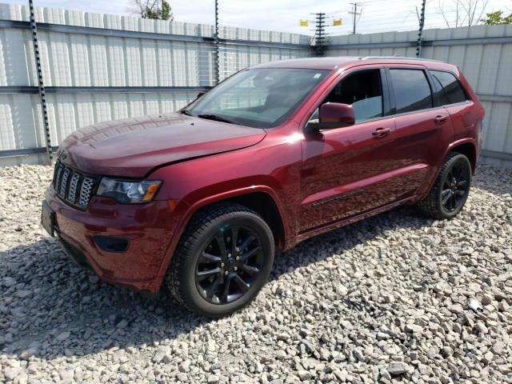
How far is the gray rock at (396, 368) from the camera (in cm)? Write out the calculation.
Opposite edges: (387, 369), (409, 369)
Real span ≈ 13.5 cm
Span in pixels = 409 − 387 = 22 px
Focal length ≈ 430 px
Distance from the camera = focal length × real span ÷ span in pixels = 430 × 13.5 ÷ 22 = 263.9 cm
